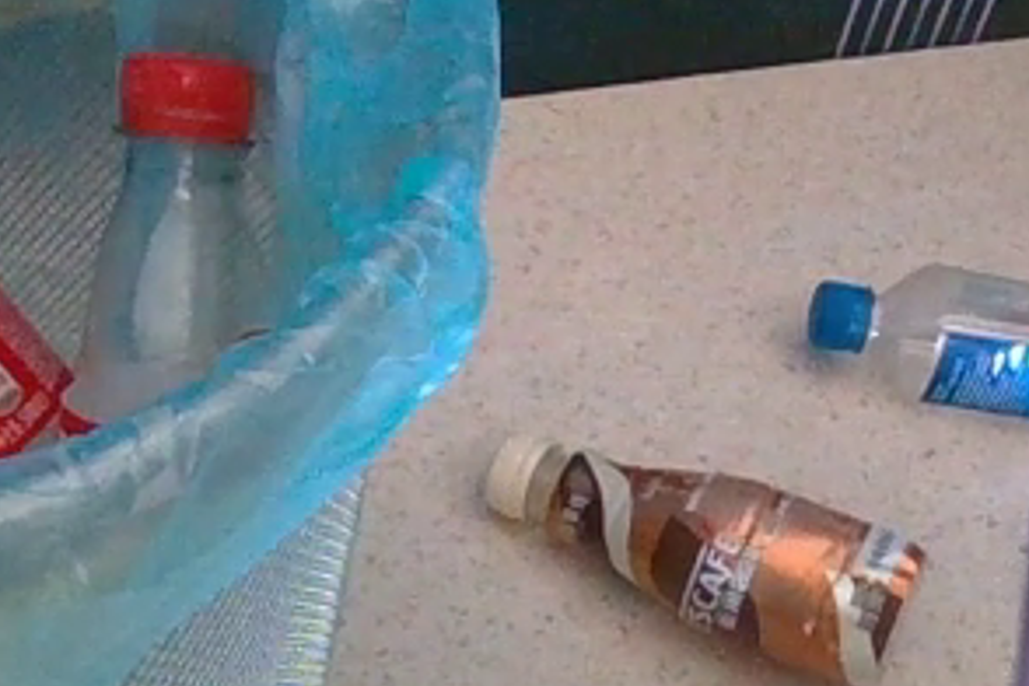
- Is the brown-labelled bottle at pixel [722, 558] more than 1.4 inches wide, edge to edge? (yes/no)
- yes
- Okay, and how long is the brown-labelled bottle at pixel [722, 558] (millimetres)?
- Estimated 160 millimetres.
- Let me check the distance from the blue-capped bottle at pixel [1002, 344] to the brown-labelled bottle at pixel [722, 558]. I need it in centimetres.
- approx 19.1 centimetres
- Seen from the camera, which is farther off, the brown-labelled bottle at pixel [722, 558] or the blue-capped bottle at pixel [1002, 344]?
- The more distant is the blue-capped bottle.
